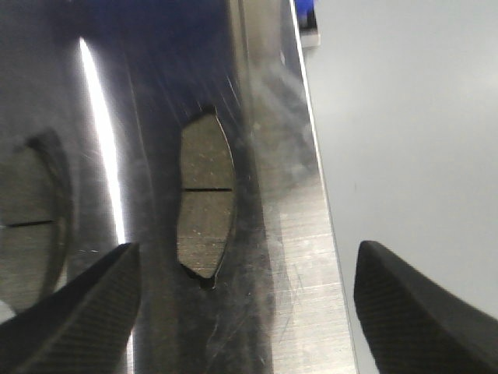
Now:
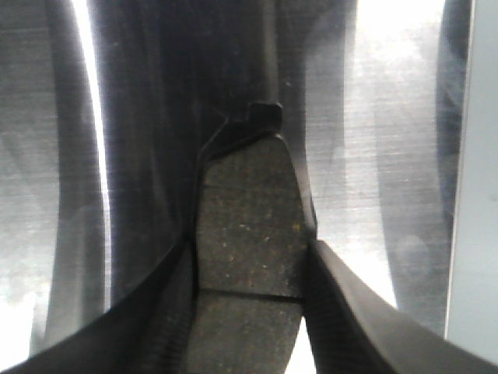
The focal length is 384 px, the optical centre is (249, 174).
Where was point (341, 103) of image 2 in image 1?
[256, 103]
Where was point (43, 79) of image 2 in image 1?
[117, 106]
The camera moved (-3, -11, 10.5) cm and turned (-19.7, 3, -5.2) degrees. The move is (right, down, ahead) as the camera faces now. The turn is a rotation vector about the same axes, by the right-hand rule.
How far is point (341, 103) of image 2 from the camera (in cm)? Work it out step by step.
Same point in image 1: (256, 103)
Lens distortion: small
Corrected for the turn = (256, 103) rotated by (19.7, -3, 5.2) degrees = (249, -49)
Disparity in y = -49 - 103 = -152 px
Pixels from centre = -49 - 174 = -223 px
Depth = (focal length × move down - pixels from centre × move ahead) / disparity = (384 × (-11) - (-223) × 10.5) / (-152) = (-4224 - (-2341.5)) / (-152) = -1882.5 / (-152) = 12.4 cm
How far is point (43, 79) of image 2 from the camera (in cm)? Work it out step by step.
Same point in image 1: (117, 106)
Lens distortion: small
Corrected for the turn = (117, 106) rotated by (19.7, -3, 5.2) degrees = (88, -64)
Disparity in y = -64 - 79 = -143 px
Pixels from centre = -64 - 174 = -238 px
Depth = (focal length × move down - pixels from centre × move ahead) / disparity = (384 × (-11) - (-238) × 10.5) / (-143) = (-4224 - (-2499)) / (-143) = -1725 / (-143) = 12.1 cm
